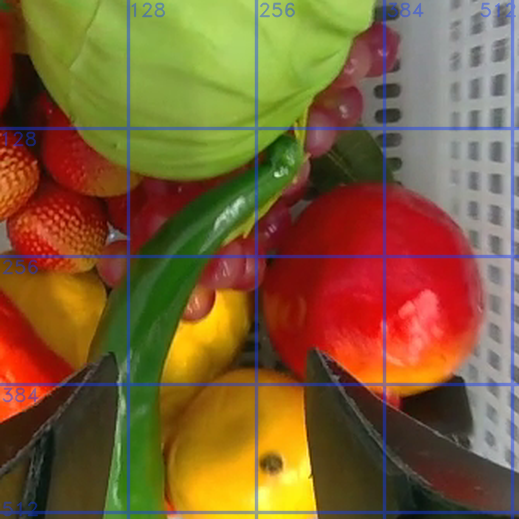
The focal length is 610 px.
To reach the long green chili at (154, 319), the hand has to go left.
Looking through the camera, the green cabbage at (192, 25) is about 122 millimeters away.
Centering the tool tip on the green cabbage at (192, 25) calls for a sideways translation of 3 millimeters left.
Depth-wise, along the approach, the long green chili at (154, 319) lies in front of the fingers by 19 millimeters.
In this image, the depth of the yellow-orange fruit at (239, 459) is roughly 186 millimeters.
